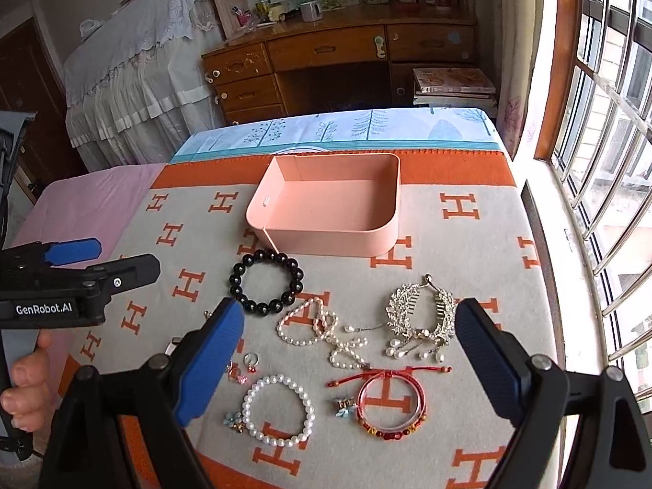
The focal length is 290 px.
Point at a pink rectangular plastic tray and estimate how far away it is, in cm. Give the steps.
Pixel: (317, 204)
Edges: (249, 205), (399, 205)
Size in pixels = 399 - 249 = 150 px
Real size ≈ 18.5 cm
Distance from the camera = focal length × real size / size in pixels = 290 × 18.5 / 150 = 35.8 cm
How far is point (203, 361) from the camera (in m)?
0.075
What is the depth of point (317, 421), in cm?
21.5
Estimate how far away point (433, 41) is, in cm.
90.6
